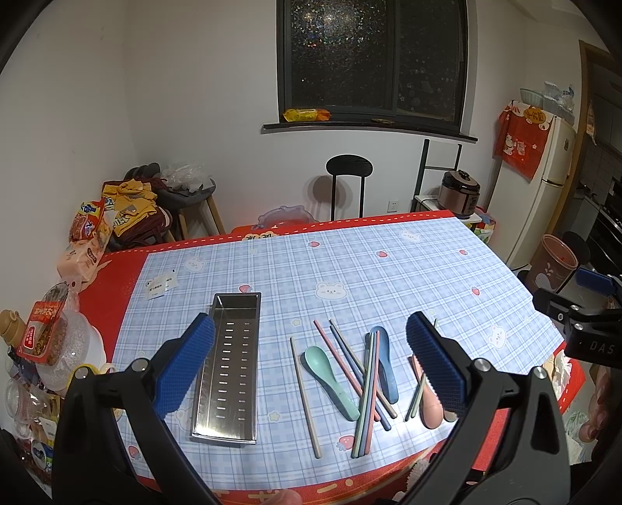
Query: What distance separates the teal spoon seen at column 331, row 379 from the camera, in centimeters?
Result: ~34 centimetres.
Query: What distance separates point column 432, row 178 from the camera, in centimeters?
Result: ~156 centimetres.
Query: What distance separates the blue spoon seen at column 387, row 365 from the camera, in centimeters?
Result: ~35 centimetres.
